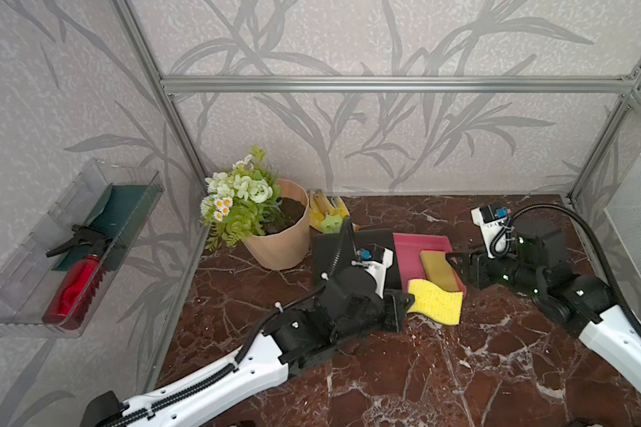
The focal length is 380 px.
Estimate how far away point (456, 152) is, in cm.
116.1
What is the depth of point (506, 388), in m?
0.849
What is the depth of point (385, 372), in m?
0.874
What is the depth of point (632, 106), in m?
0.971
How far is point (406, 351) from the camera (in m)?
0.900
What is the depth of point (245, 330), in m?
0.937
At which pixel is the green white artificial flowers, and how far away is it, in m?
(237, 201), 0.813 m
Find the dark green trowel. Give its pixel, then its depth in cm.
(122, 206), 76.0 cm
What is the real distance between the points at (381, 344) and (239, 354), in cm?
48.7
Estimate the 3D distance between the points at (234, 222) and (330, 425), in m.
0.471
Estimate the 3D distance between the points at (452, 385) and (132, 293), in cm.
76.9
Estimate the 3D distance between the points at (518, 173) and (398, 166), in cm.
38.7
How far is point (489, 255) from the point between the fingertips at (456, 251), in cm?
10.5
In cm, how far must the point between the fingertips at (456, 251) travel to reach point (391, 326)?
21.5
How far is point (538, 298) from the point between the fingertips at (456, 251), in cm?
22.1
